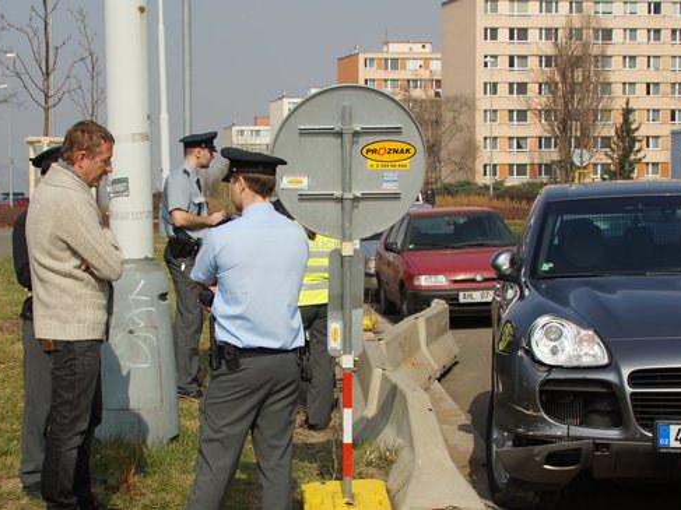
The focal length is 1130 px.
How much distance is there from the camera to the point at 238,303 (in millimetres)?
4973

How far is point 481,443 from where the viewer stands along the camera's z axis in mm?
8236

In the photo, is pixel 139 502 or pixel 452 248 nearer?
pixel 139 502

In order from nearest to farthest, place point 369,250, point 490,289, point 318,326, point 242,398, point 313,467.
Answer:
point 242,398 → point 313,467 → point 318,326 → point 490,289 → point 369,250

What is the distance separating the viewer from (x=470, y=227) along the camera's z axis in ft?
56.8

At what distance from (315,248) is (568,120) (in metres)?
68.3

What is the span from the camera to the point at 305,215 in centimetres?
604

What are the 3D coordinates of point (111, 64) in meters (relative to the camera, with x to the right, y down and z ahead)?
(-1.42, -1.18, 6.94)

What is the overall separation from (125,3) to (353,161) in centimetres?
195

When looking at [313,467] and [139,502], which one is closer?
[139,502]

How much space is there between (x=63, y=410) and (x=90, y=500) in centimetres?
63

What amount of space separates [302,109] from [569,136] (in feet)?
235

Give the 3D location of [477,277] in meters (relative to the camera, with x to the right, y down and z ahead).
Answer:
(1.88, 0.31, 15.60)

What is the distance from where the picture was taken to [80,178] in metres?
5.39

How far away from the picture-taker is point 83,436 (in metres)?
5.42

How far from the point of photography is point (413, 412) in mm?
7056

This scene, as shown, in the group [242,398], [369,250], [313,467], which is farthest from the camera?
[369,250]

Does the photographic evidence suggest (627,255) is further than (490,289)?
No

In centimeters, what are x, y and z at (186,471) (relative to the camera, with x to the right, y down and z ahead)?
(-90, 127, 658)

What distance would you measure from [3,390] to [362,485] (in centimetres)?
414

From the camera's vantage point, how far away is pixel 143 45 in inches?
276

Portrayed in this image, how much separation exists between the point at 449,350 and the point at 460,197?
202 ft

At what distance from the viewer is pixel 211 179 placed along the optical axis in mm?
33950
